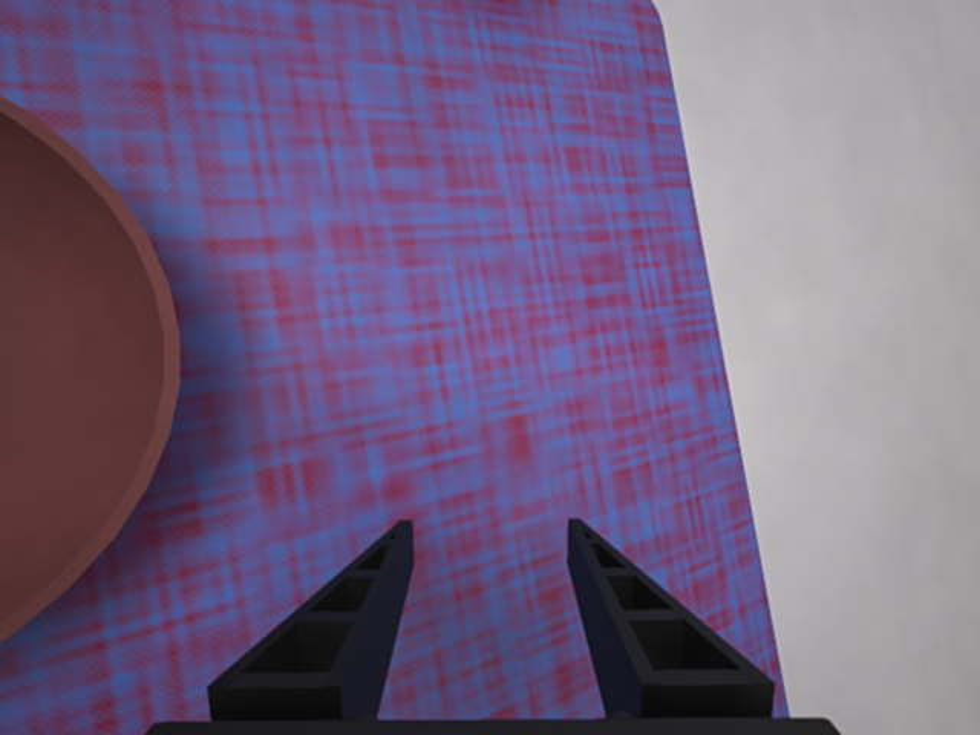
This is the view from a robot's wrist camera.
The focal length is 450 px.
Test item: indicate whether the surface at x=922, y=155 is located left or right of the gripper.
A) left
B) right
B)
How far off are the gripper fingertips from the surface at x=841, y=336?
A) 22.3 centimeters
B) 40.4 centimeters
A)
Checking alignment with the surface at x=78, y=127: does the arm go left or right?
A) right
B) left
B)
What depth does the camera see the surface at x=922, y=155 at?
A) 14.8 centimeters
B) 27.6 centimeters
B)
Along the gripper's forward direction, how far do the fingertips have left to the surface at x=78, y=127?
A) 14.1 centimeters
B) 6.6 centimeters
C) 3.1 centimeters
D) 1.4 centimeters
D)
